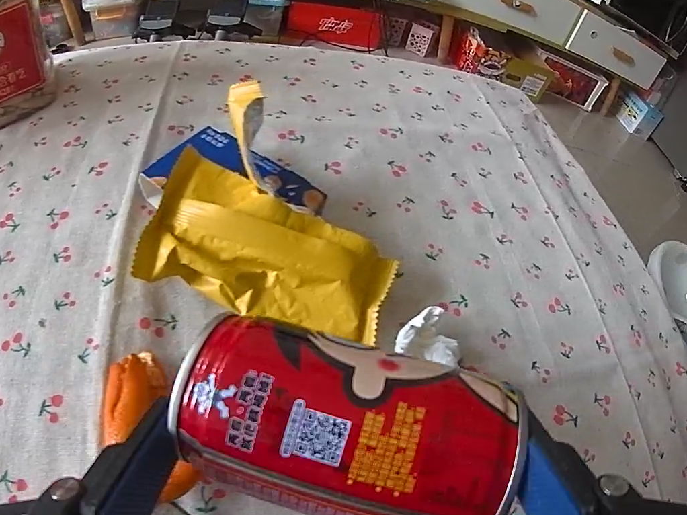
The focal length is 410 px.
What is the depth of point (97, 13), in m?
0.816
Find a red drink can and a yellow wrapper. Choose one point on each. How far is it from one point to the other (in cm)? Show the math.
Red drink can: at (337, 430), depth ≈ 8.8 cm
Yellow wrapper: at (258, 257), depth ≈ 18.4 cm
Offset across the image ≈ 5.8 cm
Depth offset = 18.4 - 8.8 = 9.6 cm
Total distance = √(offset across the image² + depth offset²) = √(5.8² + 9.6²) = 11.2 cm
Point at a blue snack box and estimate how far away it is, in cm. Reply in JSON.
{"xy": [210, 142], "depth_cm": 22.2}
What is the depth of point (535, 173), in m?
0.315
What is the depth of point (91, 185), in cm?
21.4
